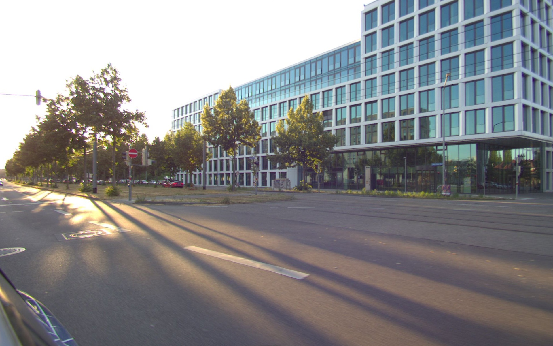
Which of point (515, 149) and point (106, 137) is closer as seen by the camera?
point (106, 137)

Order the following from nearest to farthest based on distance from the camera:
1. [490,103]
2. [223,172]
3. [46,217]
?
[46,217] → [490,103] → [223,172]

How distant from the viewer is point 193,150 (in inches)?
1455

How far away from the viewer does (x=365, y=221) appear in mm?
8994

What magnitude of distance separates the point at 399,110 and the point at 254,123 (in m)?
23.0

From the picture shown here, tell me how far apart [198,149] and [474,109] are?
3340cm

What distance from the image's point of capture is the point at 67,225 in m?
9.29

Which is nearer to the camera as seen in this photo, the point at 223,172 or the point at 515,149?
the point at 515,149

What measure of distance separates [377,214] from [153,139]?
3962cm

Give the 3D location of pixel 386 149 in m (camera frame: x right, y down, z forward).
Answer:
(17.38, -3.40, 43.79)

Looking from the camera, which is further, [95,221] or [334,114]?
[334,114]

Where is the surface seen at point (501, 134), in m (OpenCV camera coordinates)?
(25.61, -4.07, 32.07)

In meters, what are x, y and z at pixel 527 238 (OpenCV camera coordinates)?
(5.60, 1.42, 6.31)

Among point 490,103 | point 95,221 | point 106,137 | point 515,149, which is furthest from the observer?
point 515,149

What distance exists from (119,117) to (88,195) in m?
7.94

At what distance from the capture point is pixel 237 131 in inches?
1114

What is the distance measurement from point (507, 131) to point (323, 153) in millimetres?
20218

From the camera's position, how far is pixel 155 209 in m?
13.4

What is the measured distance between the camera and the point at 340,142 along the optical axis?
122ft

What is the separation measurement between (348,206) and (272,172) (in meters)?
44.9

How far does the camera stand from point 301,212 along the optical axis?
11.6 metres

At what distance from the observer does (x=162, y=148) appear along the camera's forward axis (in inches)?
1693

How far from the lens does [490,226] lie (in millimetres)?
7830
